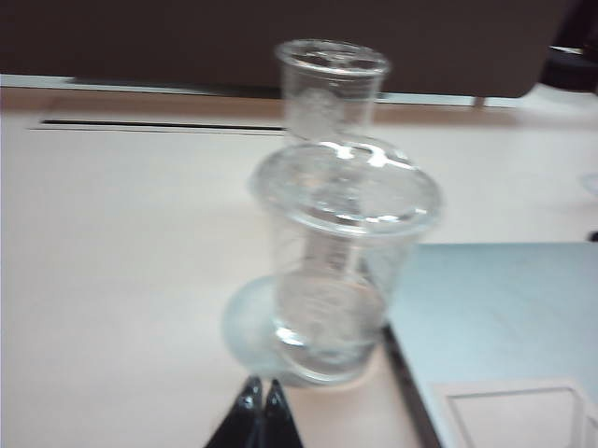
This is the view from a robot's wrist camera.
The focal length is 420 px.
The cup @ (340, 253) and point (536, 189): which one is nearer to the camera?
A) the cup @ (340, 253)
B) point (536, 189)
A)
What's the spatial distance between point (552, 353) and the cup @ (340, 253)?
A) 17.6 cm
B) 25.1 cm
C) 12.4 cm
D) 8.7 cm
A)
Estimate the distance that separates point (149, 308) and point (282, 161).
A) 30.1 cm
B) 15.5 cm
B)
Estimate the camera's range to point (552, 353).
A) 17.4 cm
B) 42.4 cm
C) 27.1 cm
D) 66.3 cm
C)
